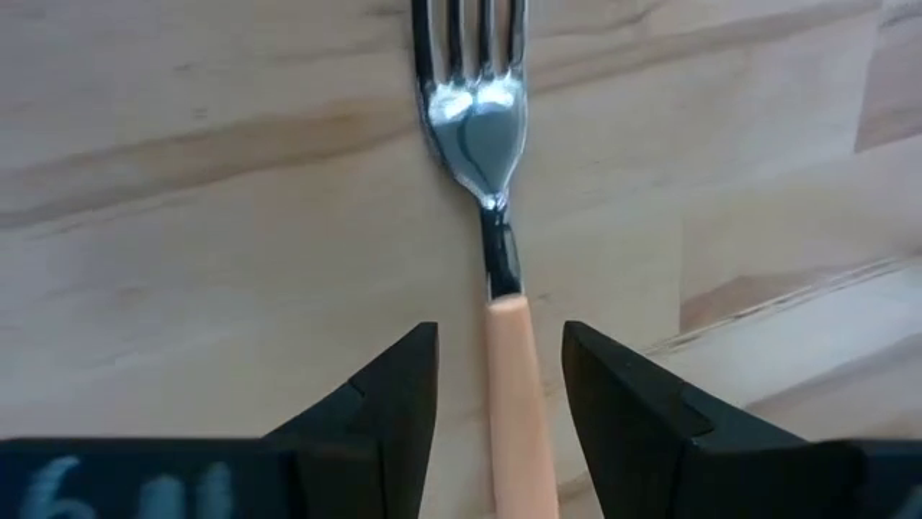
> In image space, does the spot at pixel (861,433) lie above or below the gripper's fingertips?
below
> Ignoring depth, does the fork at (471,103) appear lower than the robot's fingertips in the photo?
no
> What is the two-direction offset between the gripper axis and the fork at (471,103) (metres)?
0.008 m to the left, then 0.054 m up
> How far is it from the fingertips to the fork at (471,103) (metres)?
0.055 m
